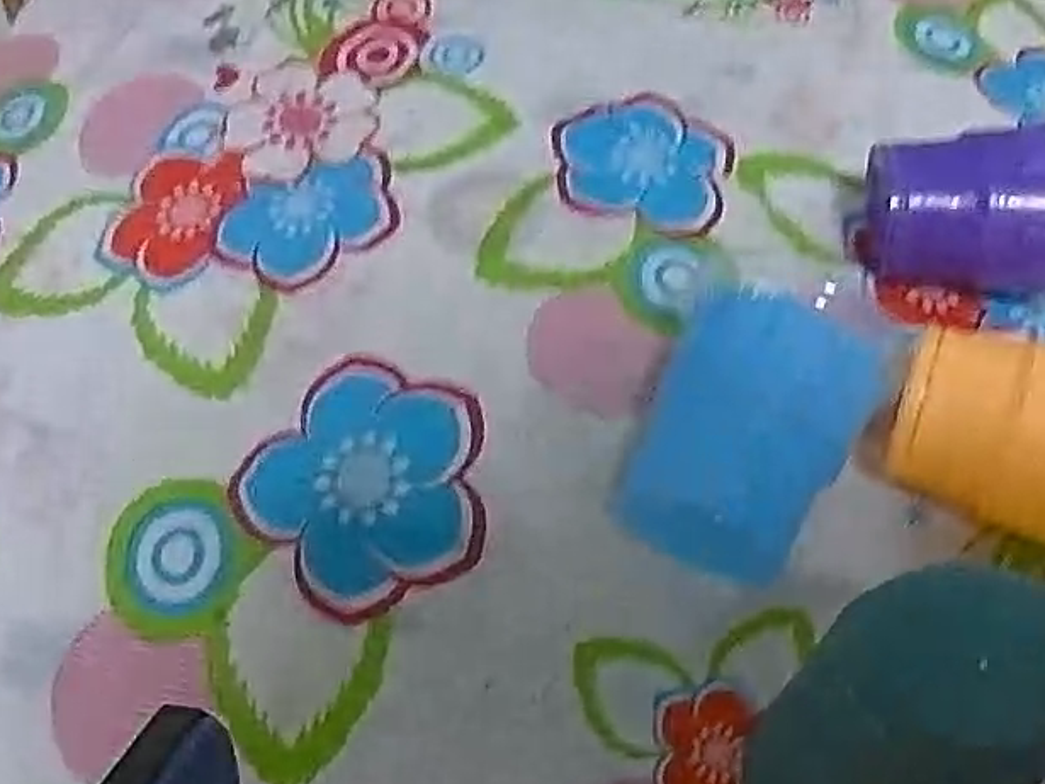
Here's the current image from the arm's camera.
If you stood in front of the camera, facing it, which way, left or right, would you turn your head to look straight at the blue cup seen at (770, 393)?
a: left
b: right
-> a
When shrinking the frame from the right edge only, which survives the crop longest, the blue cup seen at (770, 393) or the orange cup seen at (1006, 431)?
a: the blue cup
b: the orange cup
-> a
